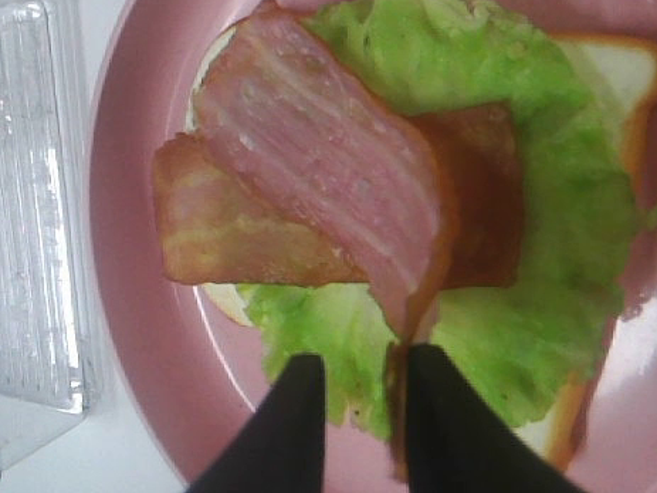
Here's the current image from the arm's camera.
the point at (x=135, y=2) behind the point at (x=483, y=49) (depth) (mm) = 56
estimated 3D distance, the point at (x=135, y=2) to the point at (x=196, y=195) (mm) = 59
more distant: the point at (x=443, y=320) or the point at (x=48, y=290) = point at (x=48, y=290)
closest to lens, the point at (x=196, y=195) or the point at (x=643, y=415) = point at (x=643, y=415)
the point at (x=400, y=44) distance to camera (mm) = 164
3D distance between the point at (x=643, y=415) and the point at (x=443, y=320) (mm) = 54
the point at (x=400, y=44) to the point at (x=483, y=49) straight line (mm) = 21
